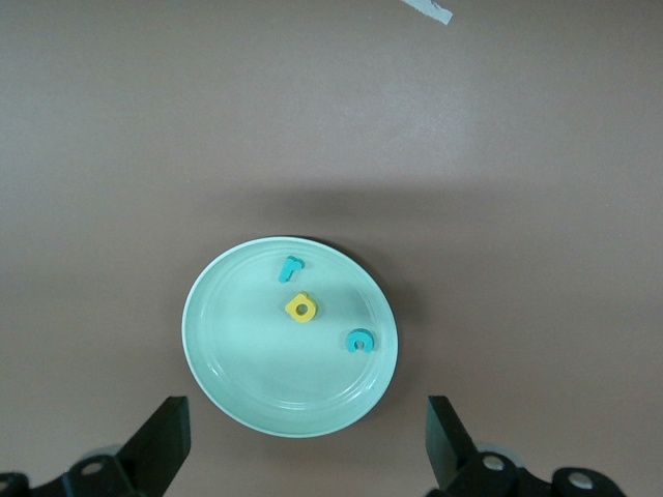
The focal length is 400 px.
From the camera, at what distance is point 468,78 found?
0.321 metres

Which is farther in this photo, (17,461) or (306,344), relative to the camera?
(17,461)

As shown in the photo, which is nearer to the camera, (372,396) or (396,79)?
(396,79)

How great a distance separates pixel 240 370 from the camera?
397mm

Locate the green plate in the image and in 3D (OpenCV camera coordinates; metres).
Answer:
(223, 373), at (-0.110, 0.118, 0.393)

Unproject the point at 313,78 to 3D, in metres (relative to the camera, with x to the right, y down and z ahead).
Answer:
(-0.018, -0.146, 0.333)

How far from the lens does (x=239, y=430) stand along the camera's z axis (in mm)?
423

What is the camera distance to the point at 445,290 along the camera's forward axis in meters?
0.364

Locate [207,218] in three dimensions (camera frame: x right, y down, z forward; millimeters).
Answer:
(-118, -32, 371)

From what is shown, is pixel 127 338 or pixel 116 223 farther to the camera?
pixel 127 338

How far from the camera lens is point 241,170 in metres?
0.357

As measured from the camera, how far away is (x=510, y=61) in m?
0.315

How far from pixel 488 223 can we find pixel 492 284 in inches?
2.19

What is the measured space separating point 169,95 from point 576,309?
40.6 cm

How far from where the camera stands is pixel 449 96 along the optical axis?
326mm

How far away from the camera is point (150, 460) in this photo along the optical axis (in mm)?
118

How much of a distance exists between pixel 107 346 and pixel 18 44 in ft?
0.957

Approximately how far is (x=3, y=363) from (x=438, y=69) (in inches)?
20.94
